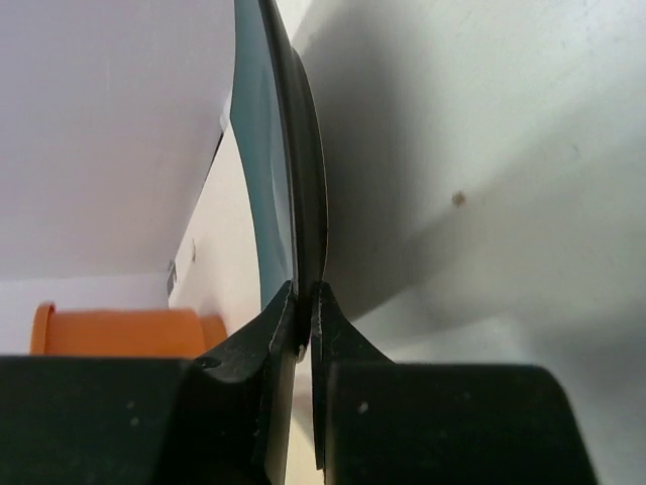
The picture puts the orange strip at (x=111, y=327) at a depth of 14 inches.
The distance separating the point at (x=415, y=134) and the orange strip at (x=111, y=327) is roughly 13 inches.
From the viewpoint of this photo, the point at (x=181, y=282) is 27 inches away.
